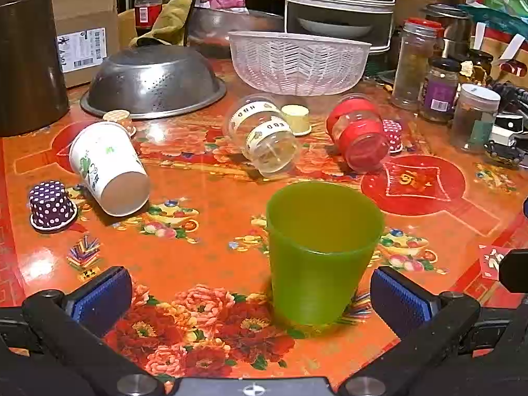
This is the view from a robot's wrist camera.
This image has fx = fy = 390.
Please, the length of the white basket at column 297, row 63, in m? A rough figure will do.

I'd say 0.22 m.

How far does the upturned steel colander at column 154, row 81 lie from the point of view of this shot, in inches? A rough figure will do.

That's 23 in.

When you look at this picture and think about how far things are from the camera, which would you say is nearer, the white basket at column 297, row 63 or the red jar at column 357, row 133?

The red jar is in front.

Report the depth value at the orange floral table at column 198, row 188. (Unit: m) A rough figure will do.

0.42 m.

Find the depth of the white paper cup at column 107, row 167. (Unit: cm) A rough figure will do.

About 34 cm.

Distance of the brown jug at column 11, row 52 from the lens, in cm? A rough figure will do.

Roughly 48 cm.

